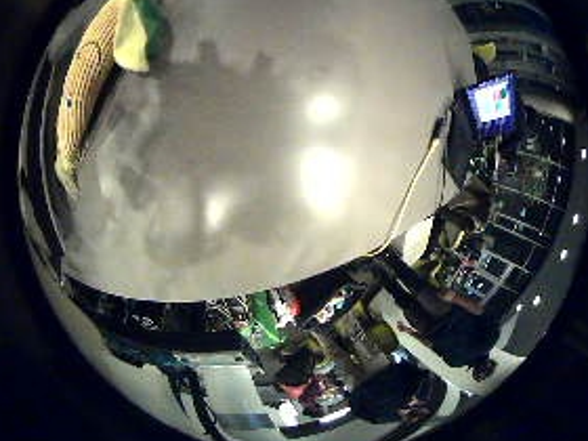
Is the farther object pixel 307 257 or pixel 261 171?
pixel 307 257

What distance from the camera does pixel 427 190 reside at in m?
0.317

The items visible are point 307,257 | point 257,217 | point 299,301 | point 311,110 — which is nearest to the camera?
point 311,110

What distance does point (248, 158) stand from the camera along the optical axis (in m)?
0.150

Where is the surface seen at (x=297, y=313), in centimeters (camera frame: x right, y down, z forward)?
(1.6, 74.1, 120.4)

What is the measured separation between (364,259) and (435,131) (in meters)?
1.464

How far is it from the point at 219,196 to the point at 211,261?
90 mm

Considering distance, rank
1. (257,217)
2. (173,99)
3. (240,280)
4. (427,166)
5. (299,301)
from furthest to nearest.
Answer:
(299,301) → (427,166) → (240,280) → (257,217) → (173,99)

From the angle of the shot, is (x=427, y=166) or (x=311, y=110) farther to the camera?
(x=427, y=166)

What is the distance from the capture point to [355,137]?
0.587 ft

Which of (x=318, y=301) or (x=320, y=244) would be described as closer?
(x=320, y=244)

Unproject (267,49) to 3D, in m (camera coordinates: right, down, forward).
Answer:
(-0.031, -0.165, 0.095)

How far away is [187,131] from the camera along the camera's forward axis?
0.383 feet

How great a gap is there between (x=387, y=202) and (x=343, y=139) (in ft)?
0.523

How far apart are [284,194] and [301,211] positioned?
3.4cm

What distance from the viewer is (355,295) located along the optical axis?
1311 millimetres

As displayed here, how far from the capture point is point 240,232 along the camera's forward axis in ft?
0.615

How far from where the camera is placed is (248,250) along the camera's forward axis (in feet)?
0.671

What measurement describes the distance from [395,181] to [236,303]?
82.8 centimetres

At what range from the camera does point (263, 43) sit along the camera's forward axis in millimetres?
90

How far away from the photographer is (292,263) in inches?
9.56

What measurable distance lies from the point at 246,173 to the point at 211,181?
38mm

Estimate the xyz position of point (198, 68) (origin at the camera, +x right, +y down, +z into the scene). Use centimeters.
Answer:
(-9.6, -13.2, 8.7)
